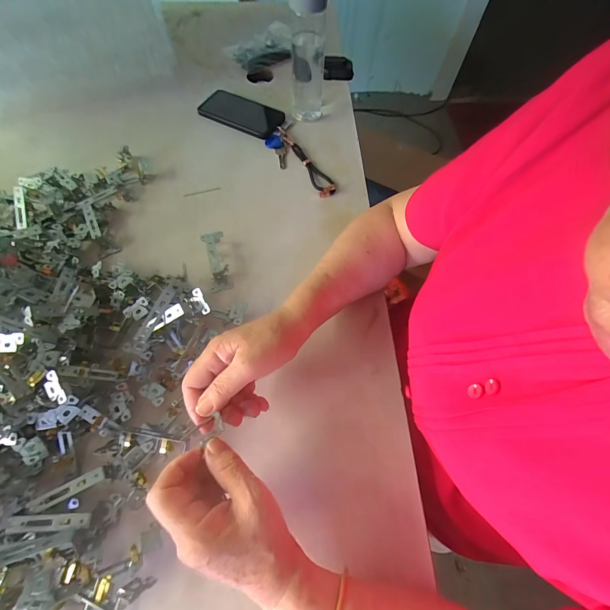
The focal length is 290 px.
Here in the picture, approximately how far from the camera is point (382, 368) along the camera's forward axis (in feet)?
1.24

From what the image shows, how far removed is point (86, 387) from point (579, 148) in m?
0.50

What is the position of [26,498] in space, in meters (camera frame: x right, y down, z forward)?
(-0.287, 0.199, 0.303)

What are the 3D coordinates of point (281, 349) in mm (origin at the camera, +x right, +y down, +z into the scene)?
(-22, 43, 281)

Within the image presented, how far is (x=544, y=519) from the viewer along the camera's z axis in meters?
0.19

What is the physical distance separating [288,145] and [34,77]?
1.492ft

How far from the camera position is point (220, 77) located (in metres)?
0.67

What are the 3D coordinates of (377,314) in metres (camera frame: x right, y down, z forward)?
(0.102, 0.013, 0.409)

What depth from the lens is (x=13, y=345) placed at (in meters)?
0.29

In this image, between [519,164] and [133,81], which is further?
[133,81]

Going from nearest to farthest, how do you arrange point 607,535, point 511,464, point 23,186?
point 607,535 < point 511,464 < point 23,186

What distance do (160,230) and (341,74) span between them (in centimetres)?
53.5

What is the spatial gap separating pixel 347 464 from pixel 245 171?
49.3 cm

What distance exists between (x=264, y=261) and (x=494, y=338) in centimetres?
32.2

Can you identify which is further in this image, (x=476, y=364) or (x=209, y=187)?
(x=209, y=187)

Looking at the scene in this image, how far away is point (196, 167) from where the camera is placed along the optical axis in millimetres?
521

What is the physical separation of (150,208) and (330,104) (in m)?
0.43

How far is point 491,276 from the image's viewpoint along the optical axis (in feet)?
0.79

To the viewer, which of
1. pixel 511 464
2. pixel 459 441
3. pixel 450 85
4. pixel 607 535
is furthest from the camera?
pixel 450 85

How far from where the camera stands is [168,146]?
0.55 metres

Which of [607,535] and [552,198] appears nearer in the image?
[607,535]

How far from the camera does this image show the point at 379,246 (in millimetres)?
368

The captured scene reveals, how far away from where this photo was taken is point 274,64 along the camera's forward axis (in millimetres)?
683
